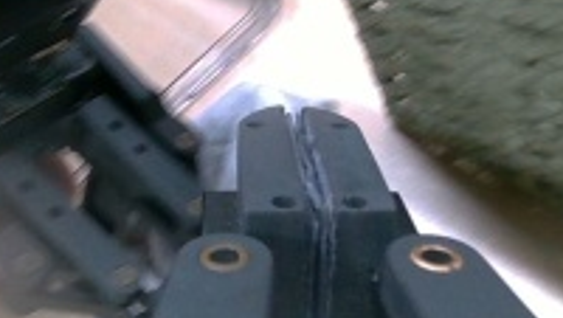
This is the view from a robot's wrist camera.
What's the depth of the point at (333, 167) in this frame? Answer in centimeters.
8.7 cm.
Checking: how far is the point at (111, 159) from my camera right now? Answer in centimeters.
17.1 cm.
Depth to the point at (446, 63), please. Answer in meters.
0.174 m.
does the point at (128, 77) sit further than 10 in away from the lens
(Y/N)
N.
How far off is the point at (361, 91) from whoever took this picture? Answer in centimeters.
24.1 cm.
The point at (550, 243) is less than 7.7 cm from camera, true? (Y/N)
N.
